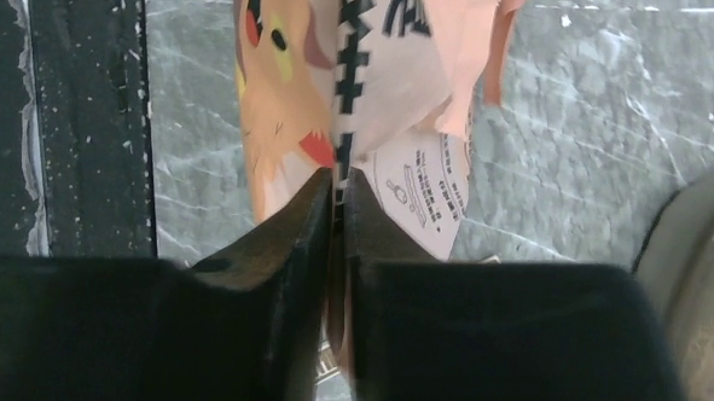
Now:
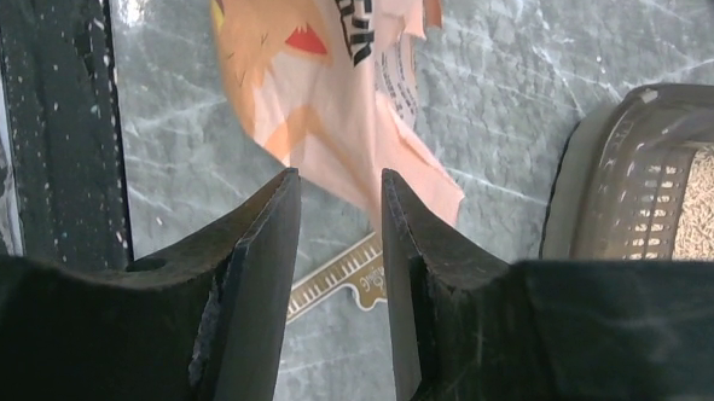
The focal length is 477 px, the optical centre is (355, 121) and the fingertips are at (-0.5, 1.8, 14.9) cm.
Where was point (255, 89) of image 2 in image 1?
[266, 182]
